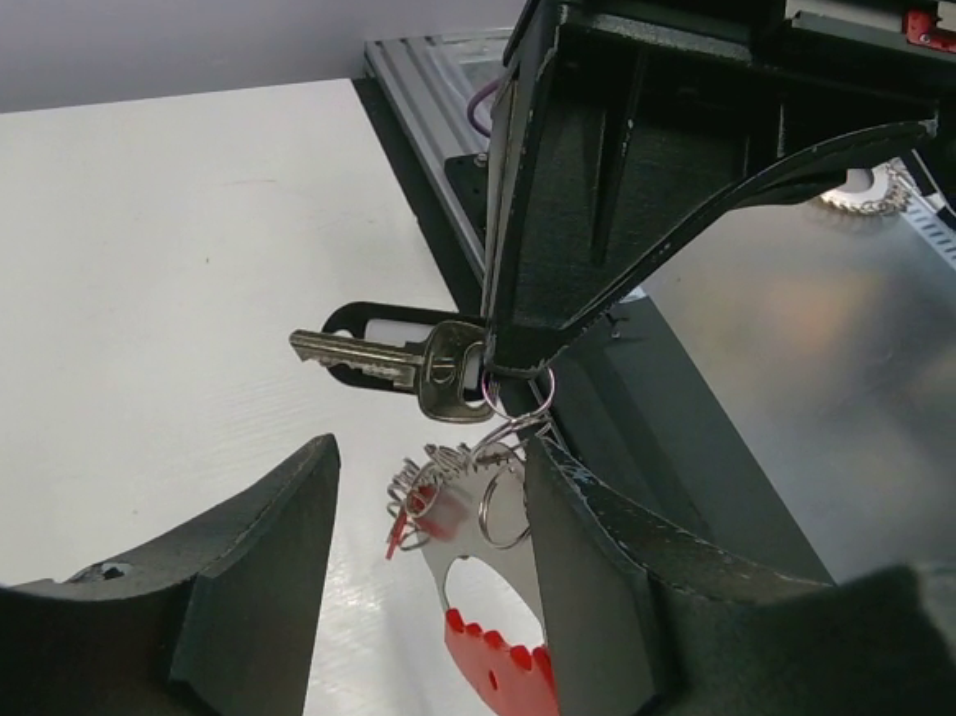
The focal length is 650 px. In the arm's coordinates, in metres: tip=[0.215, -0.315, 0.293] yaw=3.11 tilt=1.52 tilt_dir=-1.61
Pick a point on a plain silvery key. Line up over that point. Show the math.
Plain silvery key: at (427, 367)
Spot straight below the gripper: (373, 683)
Gap right in the image ≈ -0.002 m
Gap up in the image ≈ 0.019 m
Image right, in the arm's axes = (cos(yaw), sin(yaw)) = (cos(3.11), sin(3.11)) = (-1.000, 0.032)
Image up, in the arm's axes = (-sin(yaw), cos(yaw)) = (-0.032, -1.000)
Move = gap right × image right + gap up × image up = -0.002 × (-1.000, 0.032) + 0.019 × (-0.032, -1.000) = (0.001, -0.019) m
New position = tip + move = (0.215, -0.315) + (0.001, -0.019) = (0.216, -0.334) m
Length of the move = √(0.001² + (-0.019)²) = 0.019 m
Lined up before moving (within 0.02 m)? 0.019 < 0.02, so yes
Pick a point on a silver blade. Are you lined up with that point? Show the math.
Silver blade: at (391, 362)
Spot straight below the gripper: (373, 683)
Gap right in the image ≈ -0.010 m (measured in the arm's xy plane; from this camera angle, the point appears right of the landing spot)
Gap up in the image ≈ 0.020 m
Image right, in the arm's axes = (cos(yaw), sin(yaw)) = (cos(3.11), sin(3.11)) = (-1.000, 0.032)
Image up, in the arm's axes = (-sin(yaw), cos(yaw)) = (-0.032, -1.000)
Move = gap right × image right + gap up × image up = -0.010 × (-1.000, 0.032) + 0.020 × (-0.032, -1.000) = (0.009, -0.020) m
New position = tip + move = (0.215, -0.315) + (0.009, -0.020) = (0.224, -0.335) m
Length of the move = √(0.009² + (-0.020)²) = 0.022 m
Lined up (within 0.02 m)? 0.022 ≥ 0.02, so no
